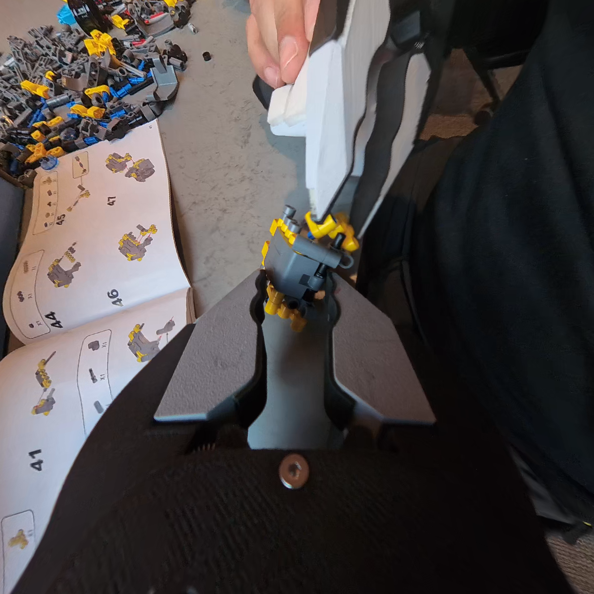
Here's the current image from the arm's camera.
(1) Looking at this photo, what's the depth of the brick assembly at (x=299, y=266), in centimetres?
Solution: Its depth is about 12.4 centimetres.
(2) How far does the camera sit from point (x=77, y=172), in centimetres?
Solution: It's roughly 22.8 centimetres from the lens.
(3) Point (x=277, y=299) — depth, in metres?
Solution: Roughly 0.140 metres from the viewpoint.
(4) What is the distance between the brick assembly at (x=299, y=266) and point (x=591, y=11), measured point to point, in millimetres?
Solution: The distance is about 184 millimetres.
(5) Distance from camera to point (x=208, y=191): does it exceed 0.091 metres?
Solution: yes
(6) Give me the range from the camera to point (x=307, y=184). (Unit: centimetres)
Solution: 11.3 centimetres or so.
